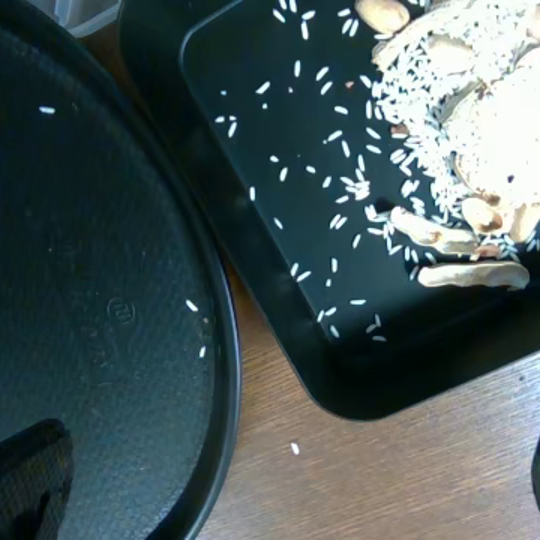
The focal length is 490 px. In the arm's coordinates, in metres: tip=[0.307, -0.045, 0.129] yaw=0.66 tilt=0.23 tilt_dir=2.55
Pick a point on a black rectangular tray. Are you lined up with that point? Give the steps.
Black rectangular tray: pixel (459, 330)
Going straight down, the gripper lands at: (323, 284)
Error right in the image ≈ 0.062 m
Error up in the image ≈ -0.019 m
Image right, in the arm's axes = (cos(yaw), sin(yaw)) = (cos(0.66), sin(0.66)) = (0.790, 0.613)
Image up, in the arm's axes = (-sin(yaw), cos(yaw)) = (-0.613, 0.790)
Move = error right × image right + error up × image up = 0.062 × (0.790, 0.613) + (-0.019) × (-0.613, 0.790) = (0.061, 0.023) m
Target = tip + move = (0.307, -0.045) + (0.061, 0.023) = (0.368, -0.022) m
Distance to move = √(0.061² + 0.023²) = 0.065 m
Lined up (within 0.02 m)? 0.065 ≥ 0.02, so no
